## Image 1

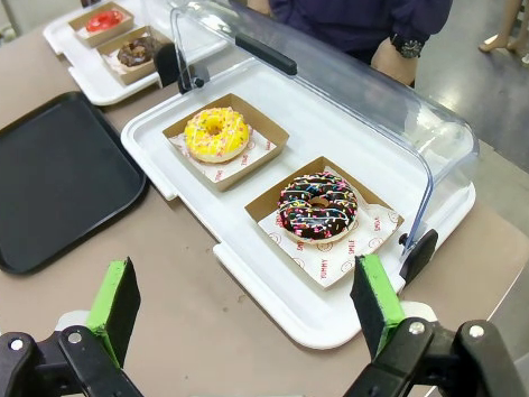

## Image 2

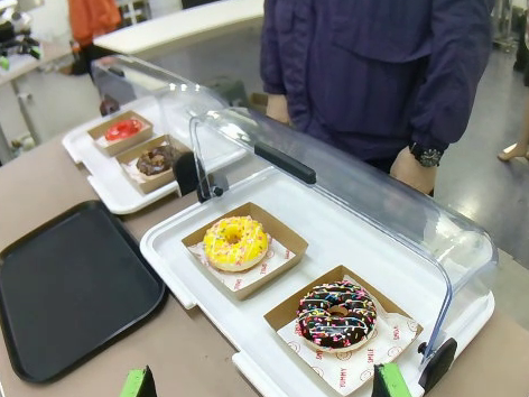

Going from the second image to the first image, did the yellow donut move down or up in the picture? Up
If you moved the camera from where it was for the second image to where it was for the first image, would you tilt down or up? Down
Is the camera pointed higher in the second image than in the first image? Yes
